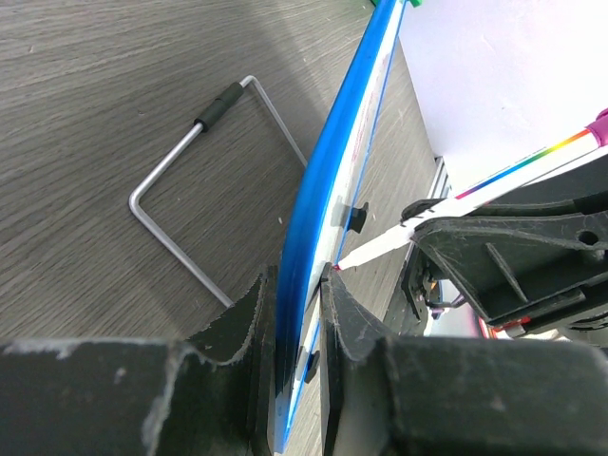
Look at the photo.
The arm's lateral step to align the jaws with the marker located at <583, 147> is 4.5 in to the right.
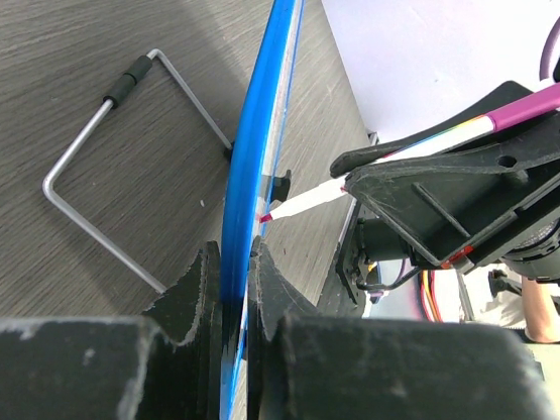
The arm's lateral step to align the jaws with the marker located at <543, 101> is 6.4 in to the right.
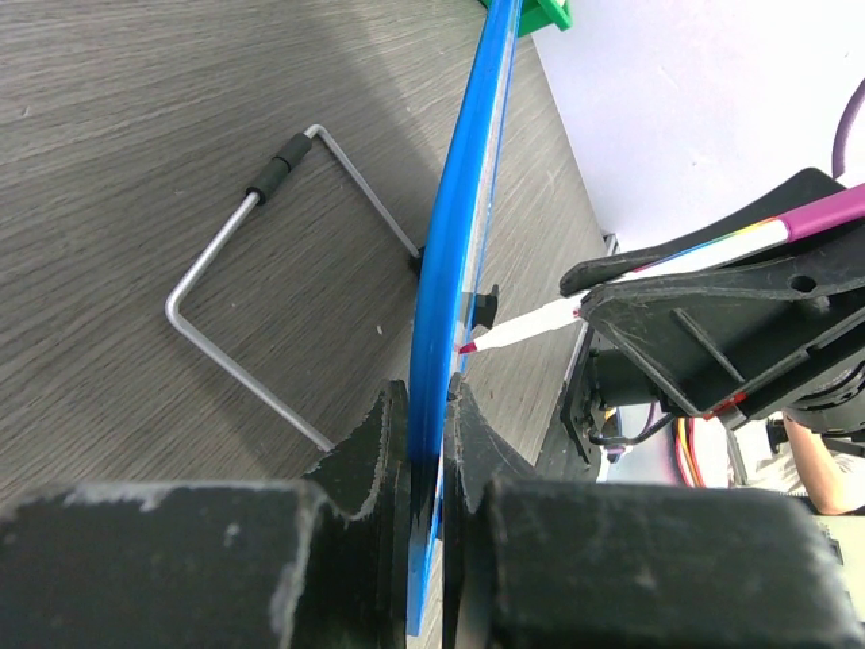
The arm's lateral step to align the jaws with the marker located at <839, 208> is 6.2 in to the right.
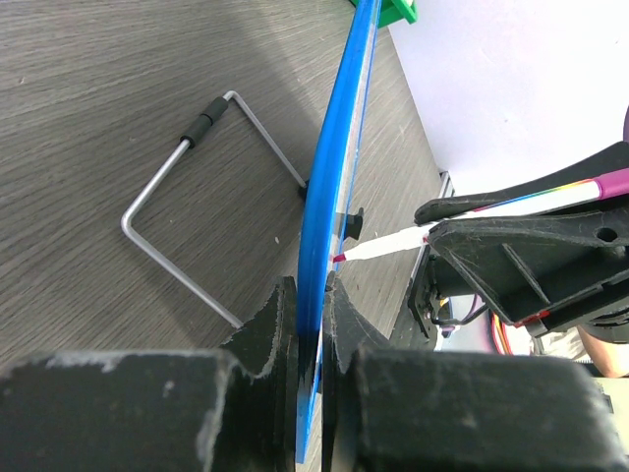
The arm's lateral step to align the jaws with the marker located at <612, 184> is 5.7 in to the right.
